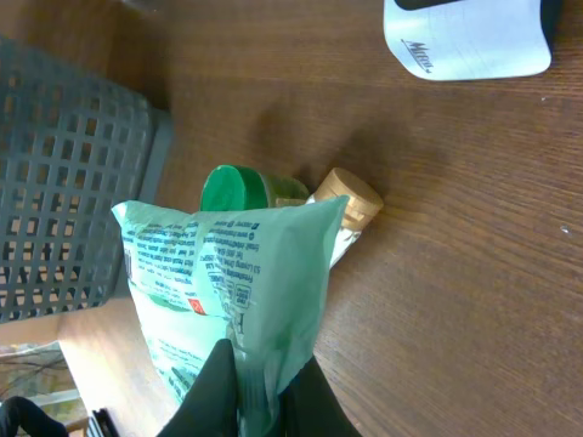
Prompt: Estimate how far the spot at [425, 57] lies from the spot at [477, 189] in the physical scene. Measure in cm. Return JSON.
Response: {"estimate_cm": 9.3}

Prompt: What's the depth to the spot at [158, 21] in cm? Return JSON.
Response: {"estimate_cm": 66.9}

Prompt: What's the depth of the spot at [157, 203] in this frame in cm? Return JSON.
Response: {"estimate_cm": 60.0}

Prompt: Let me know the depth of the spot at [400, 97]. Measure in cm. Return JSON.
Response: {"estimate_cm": 31.7}

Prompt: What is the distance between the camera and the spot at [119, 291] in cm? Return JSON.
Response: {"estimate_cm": 62.1}

